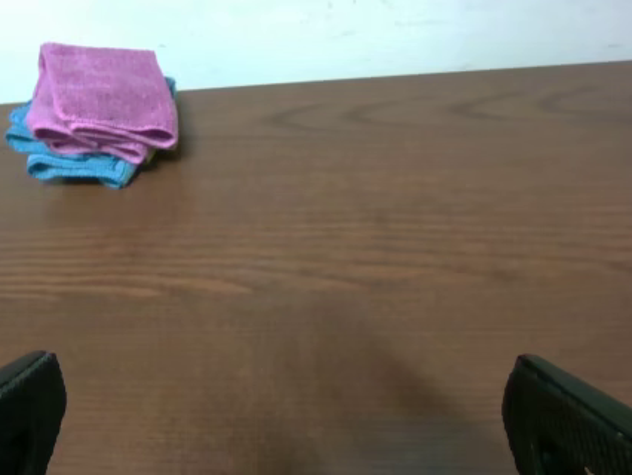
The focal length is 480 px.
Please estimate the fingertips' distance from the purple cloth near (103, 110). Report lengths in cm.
Around 37.6 centimeters, I'd say.
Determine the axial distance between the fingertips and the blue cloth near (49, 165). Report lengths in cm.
It's 33.6 centimeters.
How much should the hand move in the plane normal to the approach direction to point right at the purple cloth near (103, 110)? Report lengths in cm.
Move 15.3 centimeters left and 3.5 centimeters down.
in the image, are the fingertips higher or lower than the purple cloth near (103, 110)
In the image, the fingertips appear lower than the purple cloth near (103, 110).
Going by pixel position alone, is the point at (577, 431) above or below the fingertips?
In the 2D image, the point at (577, 431) is below the fingertips.
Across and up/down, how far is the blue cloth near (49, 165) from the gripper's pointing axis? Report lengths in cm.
It's 20.8 centimeters left and 8.4 centimeters down in the gripper's frame.
